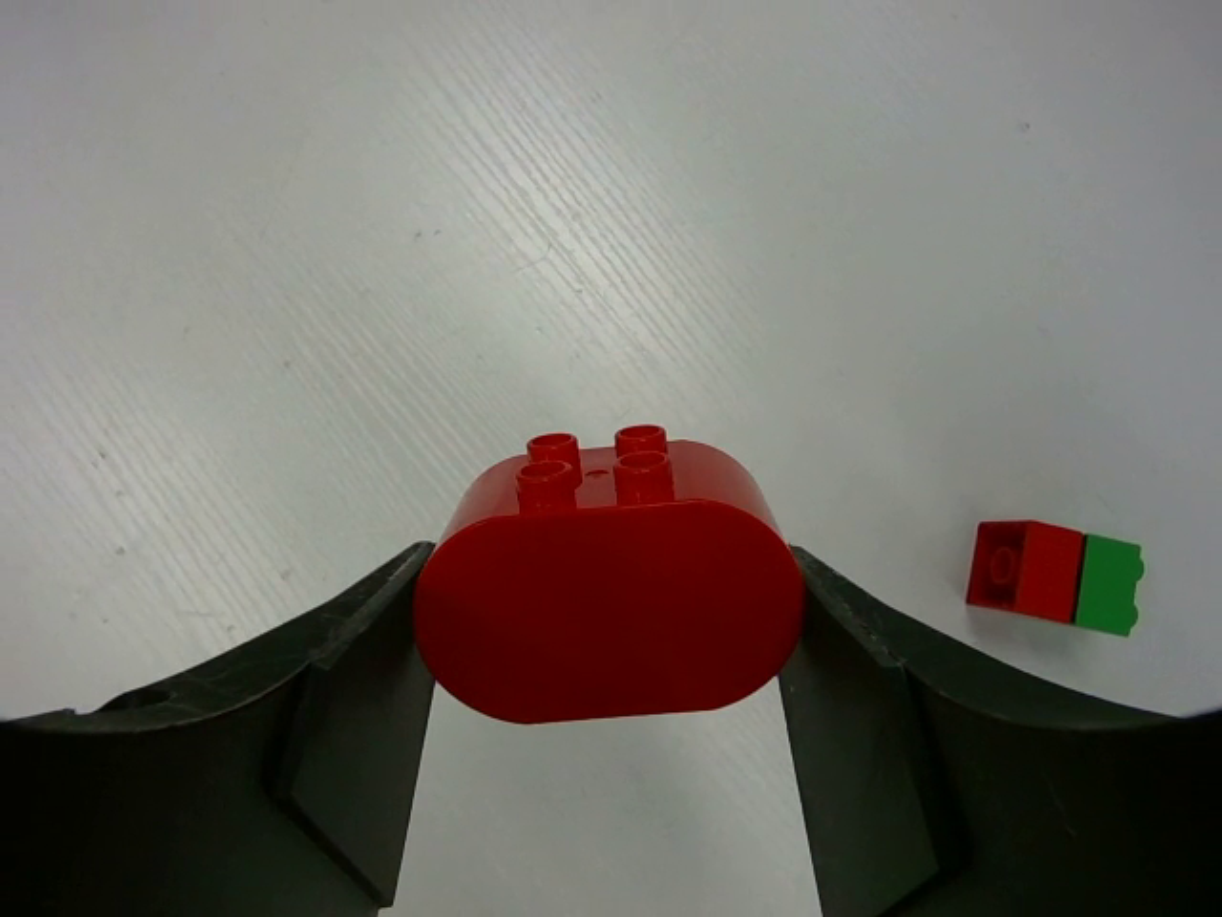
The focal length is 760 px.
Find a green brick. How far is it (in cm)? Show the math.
Pixel: (1114, 568)
Endpoints: (1104, 631), (1116, 542)
Apparent span = √((1116 − 1104)² + (631 − 542)²) = 90 px
Physical span ≈ 3.0 cm
Depth = focal length × physical span / apparent span = 760 × 3.0 / 90 = 25.3 cm
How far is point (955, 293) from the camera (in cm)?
28.8
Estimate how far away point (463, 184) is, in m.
0.28
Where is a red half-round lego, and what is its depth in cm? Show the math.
Pixel: (621, 581)
Endpoints: (417, 587), (794, 559)
Apparent span = √((794 − 417)² + (587 − 559)²) = 378 px
Physical span ≈ 5.9 cm
Depth = focal length × physical span / apparent span = 760 × 5.9 / 378 = 11.9 cm
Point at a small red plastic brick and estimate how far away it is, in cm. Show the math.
Pixel: (1028, 562)
Endpoints: (975, 559), (1078, 577)
Apparent span = √((1078 − 975)² + (577 − 559)²) = 105 px
Physical span ≈ 3.4 cm
Depth = focal length × physical span / apparent span = 760 × 3.4 / 105 = 24.6 cm
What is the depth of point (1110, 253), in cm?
29.2
